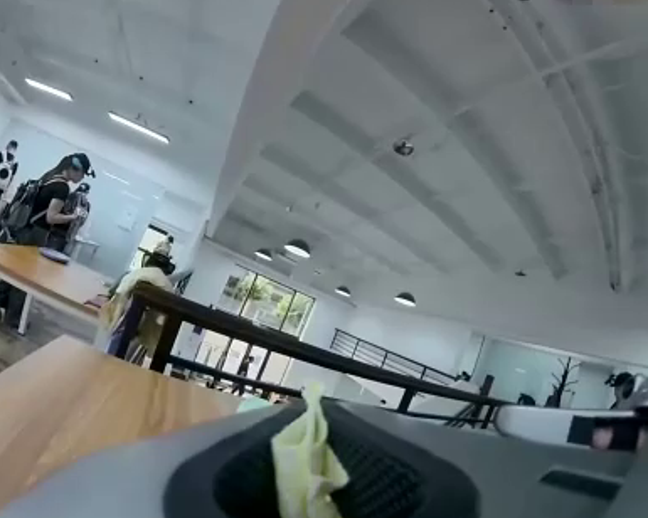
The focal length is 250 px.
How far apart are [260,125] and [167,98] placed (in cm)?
355.8

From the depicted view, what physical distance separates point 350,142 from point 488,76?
1.876 m

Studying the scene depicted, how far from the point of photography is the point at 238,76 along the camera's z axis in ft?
9.428

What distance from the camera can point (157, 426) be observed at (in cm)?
45.6

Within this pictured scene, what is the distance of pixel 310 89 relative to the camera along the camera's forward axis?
2857 mm

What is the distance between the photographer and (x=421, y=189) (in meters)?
3.839

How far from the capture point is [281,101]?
1283mm

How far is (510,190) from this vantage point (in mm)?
2928

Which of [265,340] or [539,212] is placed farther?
[539,212]

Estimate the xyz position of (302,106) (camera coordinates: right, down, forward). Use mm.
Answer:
(-258, -1967, 3021)

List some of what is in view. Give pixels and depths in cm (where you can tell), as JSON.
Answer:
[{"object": "distant people", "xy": [56, 199]}, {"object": "cloth", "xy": [317, 491], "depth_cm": 7.0}]

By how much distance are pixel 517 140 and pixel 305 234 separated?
4785 mm

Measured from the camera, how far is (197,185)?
14.981ft

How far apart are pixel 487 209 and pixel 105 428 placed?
458.7 centimetres

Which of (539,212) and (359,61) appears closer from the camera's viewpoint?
(359,61)

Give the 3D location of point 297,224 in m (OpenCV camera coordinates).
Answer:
(-0.646, -0.840, 6.098)

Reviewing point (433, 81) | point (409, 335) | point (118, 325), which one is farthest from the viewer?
point (409, 335)

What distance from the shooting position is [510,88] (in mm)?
1806
